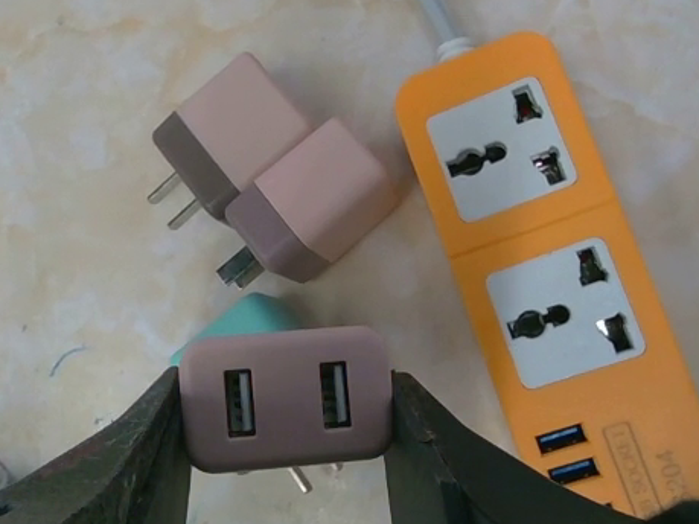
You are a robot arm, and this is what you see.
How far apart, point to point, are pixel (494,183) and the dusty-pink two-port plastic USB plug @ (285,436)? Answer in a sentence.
Pixel (494,183) and the dusty-pink two-port plastic USB plug @ (285,436) are 103 mm apart.
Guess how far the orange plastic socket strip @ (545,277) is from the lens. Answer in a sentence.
From the lens, the orange plastic socket strip @ (545,277) is about 185 mm away.
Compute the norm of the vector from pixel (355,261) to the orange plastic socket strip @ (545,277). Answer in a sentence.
The segment joining pixel (355,261) and the orange plastic socket strip @ (545,277) has a length of 68 mm.
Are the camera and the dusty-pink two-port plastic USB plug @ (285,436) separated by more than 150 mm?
no
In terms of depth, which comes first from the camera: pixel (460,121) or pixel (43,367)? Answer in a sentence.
Looking at pixel (460,121) and pixel (43,367), what sits nearer the lens is pixel (460,121).
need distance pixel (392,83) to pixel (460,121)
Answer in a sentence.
Measured point to point, pixel (392,83) and pixel (460,121) are 48 mm apart.
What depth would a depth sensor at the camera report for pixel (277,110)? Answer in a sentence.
Pixel (277,110) lies at roughly 213 mm from the camera.
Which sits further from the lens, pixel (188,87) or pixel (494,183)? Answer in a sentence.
When pixel (494,183) and pixel (188,87) are compared by camera distance, the farther is pixel (188,87).
